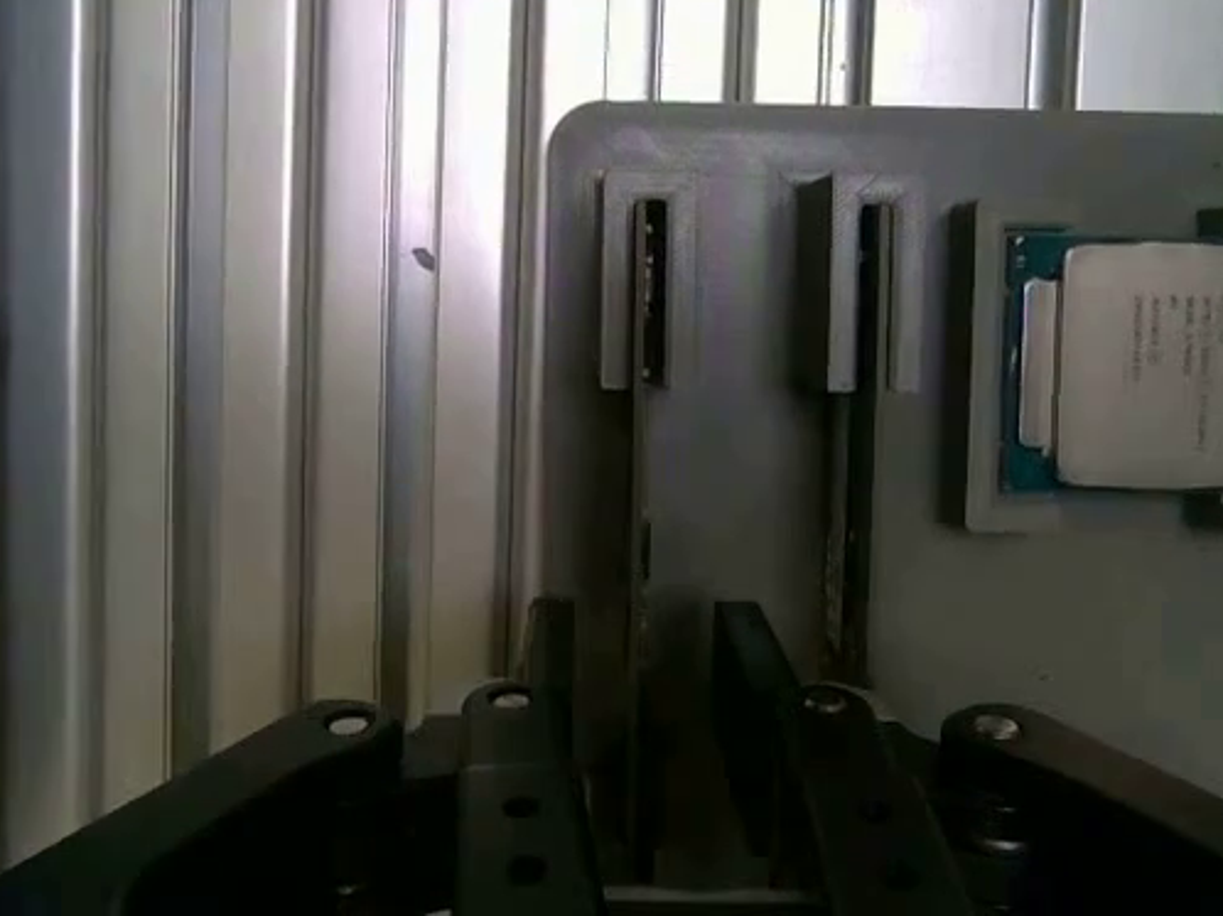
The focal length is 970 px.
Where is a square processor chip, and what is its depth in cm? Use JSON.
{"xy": [1153, 357], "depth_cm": 16.4}
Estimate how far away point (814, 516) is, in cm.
17.9
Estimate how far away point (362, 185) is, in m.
0.19
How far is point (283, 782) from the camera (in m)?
0.09
